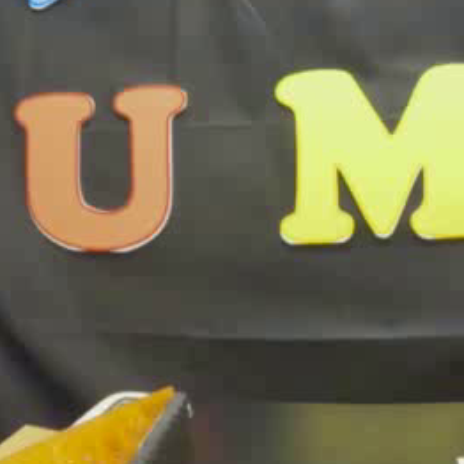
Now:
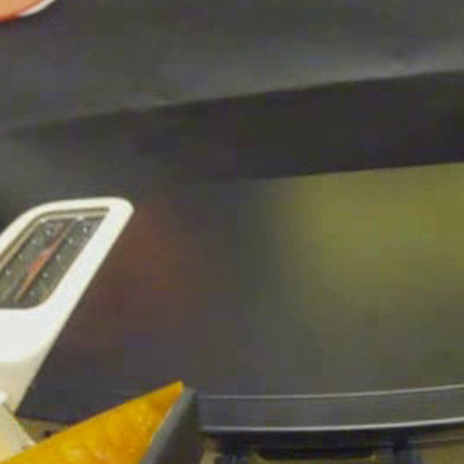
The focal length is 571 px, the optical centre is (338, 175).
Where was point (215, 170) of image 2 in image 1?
[242, 388]
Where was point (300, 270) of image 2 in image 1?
out of view
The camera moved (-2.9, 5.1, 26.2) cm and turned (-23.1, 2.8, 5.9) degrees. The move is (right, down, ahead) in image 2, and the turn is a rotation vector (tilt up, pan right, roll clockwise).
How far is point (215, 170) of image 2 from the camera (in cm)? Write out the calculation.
Same point in image 1: (242, 388)
Lens distortion: too large to triangulate
Depth by eye ~ 66.7 cm
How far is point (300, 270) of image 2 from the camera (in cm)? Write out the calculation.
Same point in image 1: out of view, so can't triangulate
Depth by eye ~ 30.5 cm
